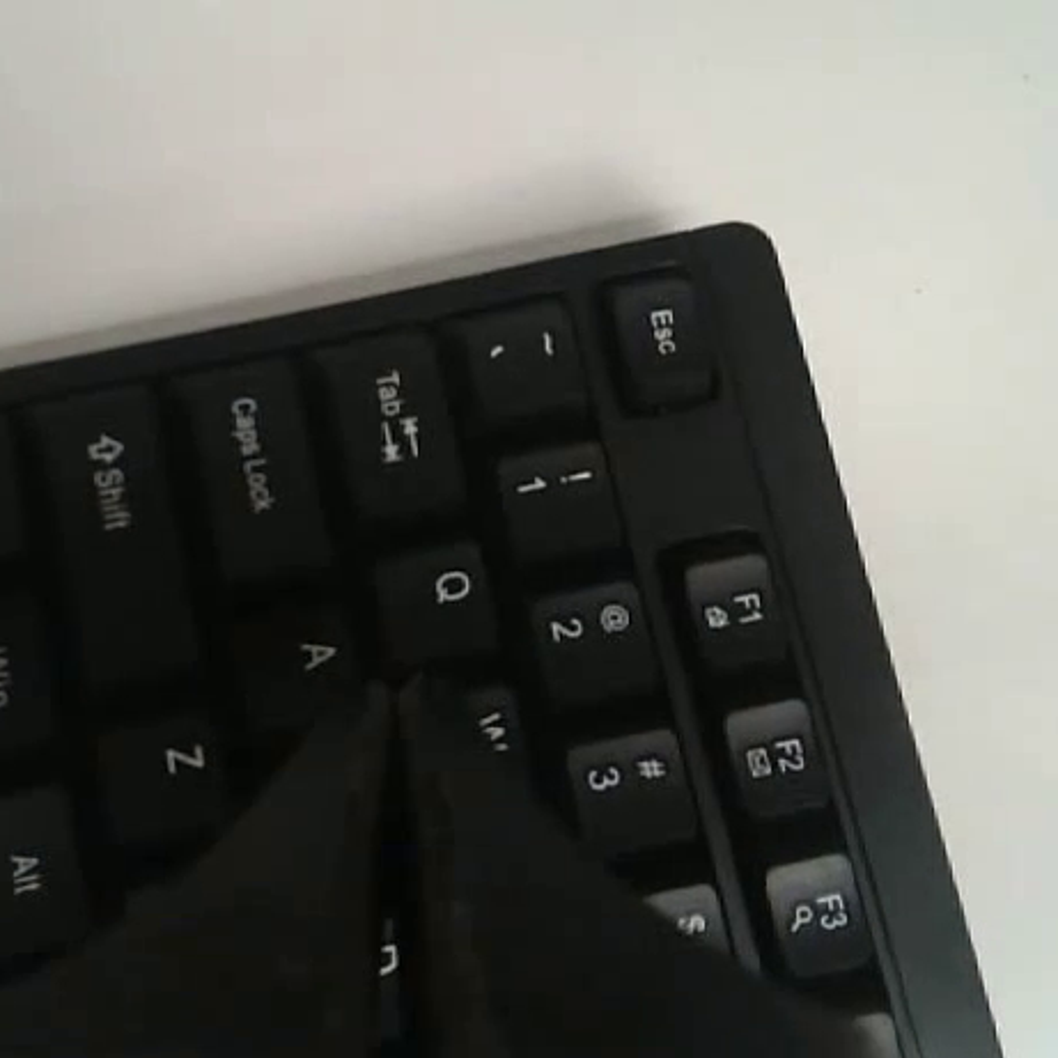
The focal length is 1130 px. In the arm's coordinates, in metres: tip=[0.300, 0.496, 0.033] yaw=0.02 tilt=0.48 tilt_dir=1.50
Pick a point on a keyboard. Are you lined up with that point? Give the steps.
Keyboard: at (88, 579)
Where the gripper would land: (369, 779)
Gap right in the picture ≈ -0.037 m
Gap up in the picture ≈ 0.026 m
Picture right, in the arm's axes = (cos(yaw), sin(yaw)) = (cos(0.02), sin(0.02)) = (1.000, 0.020)
Picture up, in the arm's axes = (-sin(yaw), cos(yaw)) = (-0.020, 1.000)
Move = gap right × picture right + gap up × picture up = -0.037 × (1.000, 0.020) + 0.026 × (-0.020, 1.000) = (-0.038, 0.025) m
New position = tip + move = (0.300, 0.496) + (-0.038, 0.025) = (0.262, 0.521) m
Distance to move = √((-0.038)² + 0.025²) = 0.045 m
Lined up (within 0.02 m)? 0.045 ≥ 0.02, so no
